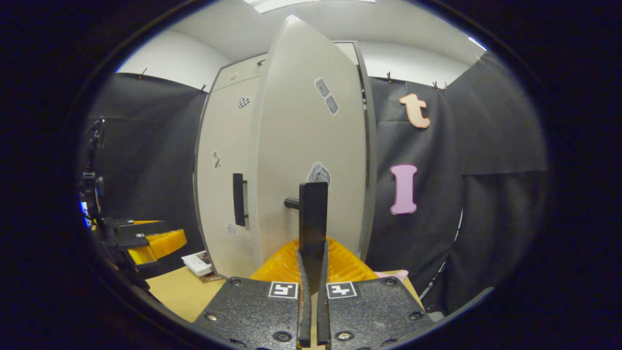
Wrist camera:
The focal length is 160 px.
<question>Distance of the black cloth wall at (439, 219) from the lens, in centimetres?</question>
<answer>Roughly 57.4 cm</answer>
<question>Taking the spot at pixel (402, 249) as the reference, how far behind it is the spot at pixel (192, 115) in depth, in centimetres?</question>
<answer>Roughly 17.5 cm</answer>
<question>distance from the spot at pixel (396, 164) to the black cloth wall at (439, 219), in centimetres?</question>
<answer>Roughly 40.1 cm</answer>
